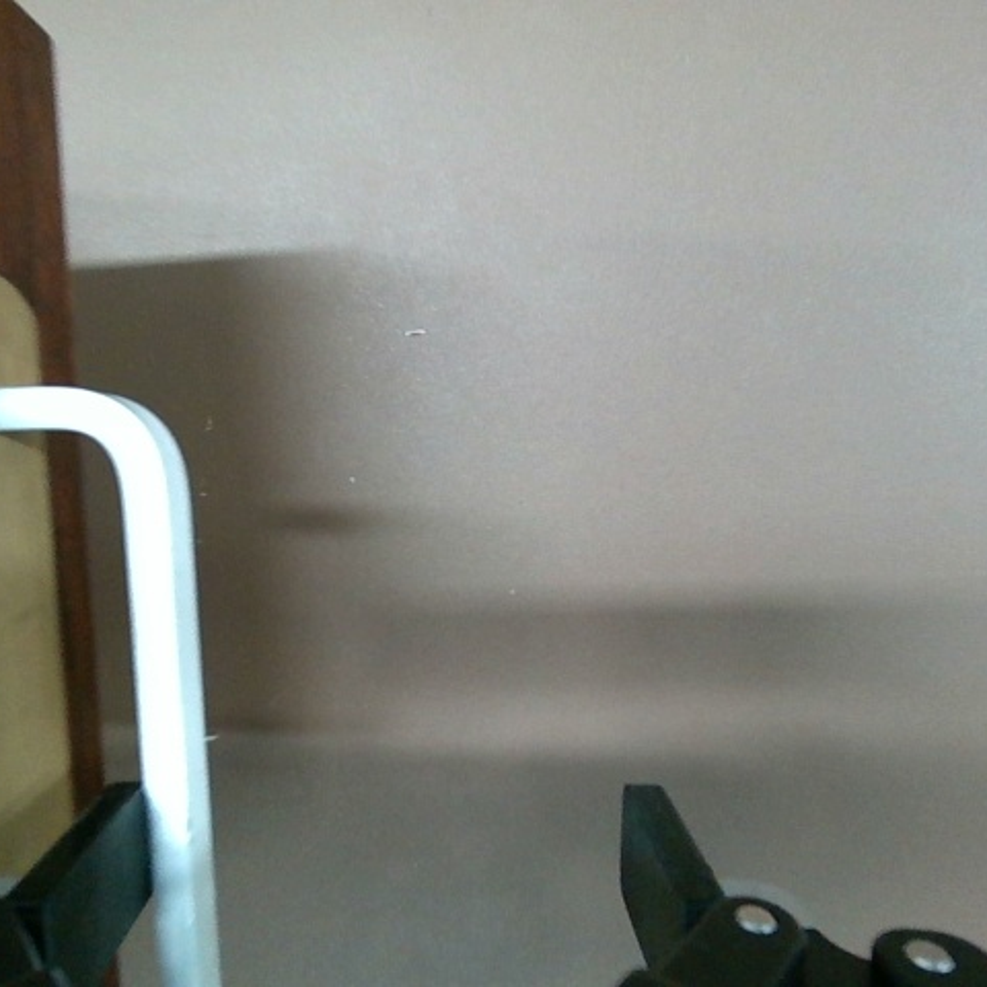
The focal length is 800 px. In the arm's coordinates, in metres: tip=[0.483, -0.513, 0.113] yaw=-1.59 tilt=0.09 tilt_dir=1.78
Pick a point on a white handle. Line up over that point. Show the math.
White handle: at (167, 617)
Spot straight below the gripper: (440, 639)
Error right in the picture: about -0.037 m
Error up in the picture: about 0.044 m
Picture right, in the arm's axes = (cos(yaw), sin(yaw)) = (cos(-1.59), sin(-1.59)) = (-0.019, -1.000)
Picture up, in the arm's axes = (-sin(yaw), cos(yaw)) = (1.000, -0.019)
Move = error right * picture right + error up * picture up = -0.037 * (-0.019, -1.000) + 0.044 * (1.000, -0.019) = (0.045, 0.036) m
Target = tip + move = (0.483, -0.513) + (0.045, 0.036) = (0.528, -0.477) m
Length of the move = sqrt(0.045^2 + 0.036^2) = 0.058 m
Lined up before moving (within 0.02 m)? 0.058 >= 0.02, so no
